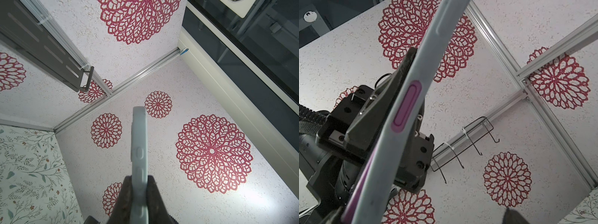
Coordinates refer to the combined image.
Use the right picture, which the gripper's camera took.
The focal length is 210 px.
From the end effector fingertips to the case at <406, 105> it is 5.2 centimetres.
